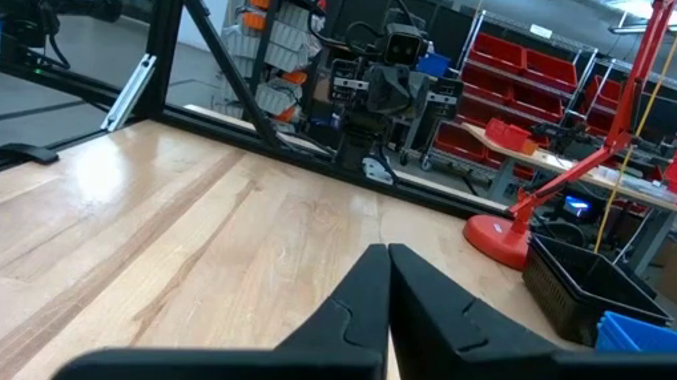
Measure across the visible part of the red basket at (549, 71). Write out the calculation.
Physical size ≈ 43.5 cm
Opposite edges: (526, 63), (576, 79)
Apparent size = √((576 - 526)² + (79 - 63)²) = 52 px
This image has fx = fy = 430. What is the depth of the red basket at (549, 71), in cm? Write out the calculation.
Depth = focal length · physical size / apparent size = 430 · 43.5 / 52 = 359.7 cm
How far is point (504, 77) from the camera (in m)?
3.601
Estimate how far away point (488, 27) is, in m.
3.985
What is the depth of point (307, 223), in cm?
55.6
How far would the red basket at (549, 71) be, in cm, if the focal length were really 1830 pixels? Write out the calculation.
Depth = focal length · physical size / apparent size = 1830 · 43.5 / 52 = 1530.9 cm
